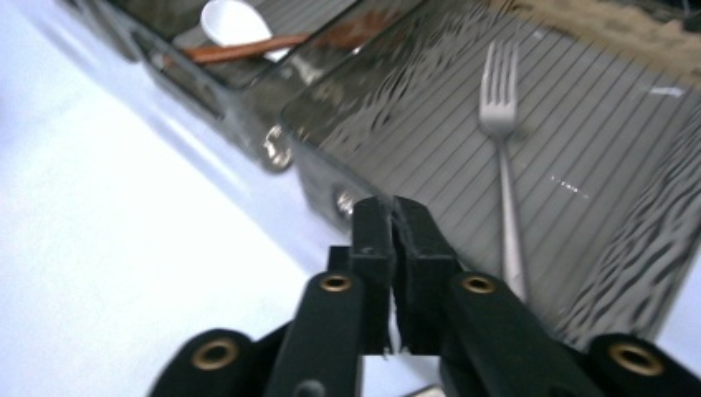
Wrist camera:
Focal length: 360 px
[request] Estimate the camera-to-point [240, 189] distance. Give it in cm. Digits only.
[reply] 23.0
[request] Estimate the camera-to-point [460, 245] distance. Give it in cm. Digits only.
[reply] 20.3
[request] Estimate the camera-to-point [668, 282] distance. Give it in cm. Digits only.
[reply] 12.1
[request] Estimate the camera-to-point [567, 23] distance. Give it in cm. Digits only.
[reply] 27.9
